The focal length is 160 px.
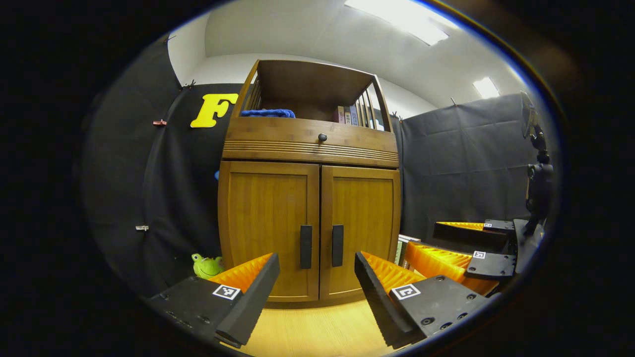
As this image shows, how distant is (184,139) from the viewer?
2.293 ft

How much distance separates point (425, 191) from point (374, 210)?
94.2 cm

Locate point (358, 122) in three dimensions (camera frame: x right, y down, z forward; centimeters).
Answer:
(23.1, -35.6, 78.6)

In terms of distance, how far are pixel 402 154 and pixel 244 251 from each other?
4.787ft

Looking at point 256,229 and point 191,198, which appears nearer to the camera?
point 256,229

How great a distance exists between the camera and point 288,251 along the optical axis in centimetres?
39.5

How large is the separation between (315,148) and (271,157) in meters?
0.131

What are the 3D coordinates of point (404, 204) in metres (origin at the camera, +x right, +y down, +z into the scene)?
(0.770, 0.240, 1.212)

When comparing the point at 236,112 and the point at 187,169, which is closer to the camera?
the point at 236,112

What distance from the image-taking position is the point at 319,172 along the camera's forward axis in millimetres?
454

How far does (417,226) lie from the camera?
106.2 centimetres

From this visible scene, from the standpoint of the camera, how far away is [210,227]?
72.0 centimetres

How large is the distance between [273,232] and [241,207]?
114 millimetres

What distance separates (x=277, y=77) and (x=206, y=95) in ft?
1.986

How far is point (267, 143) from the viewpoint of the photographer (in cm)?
42.3

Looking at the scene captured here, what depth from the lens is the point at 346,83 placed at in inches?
28.00

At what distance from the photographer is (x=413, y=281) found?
72 mm

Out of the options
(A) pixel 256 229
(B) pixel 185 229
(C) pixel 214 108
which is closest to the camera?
(A) pixel 256 229

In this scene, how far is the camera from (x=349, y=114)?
79.0 centimetres

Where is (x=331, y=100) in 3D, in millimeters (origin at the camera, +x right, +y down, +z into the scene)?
(97, -573, 893)

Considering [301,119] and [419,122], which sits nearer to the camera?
[301,119]

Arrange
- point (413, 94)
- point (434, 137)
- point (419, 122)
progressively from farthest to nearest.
1. point (413, 94)
2. point (419, 122)
3. point (434, 137)

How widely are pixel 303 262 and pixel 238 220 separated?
21.6cm
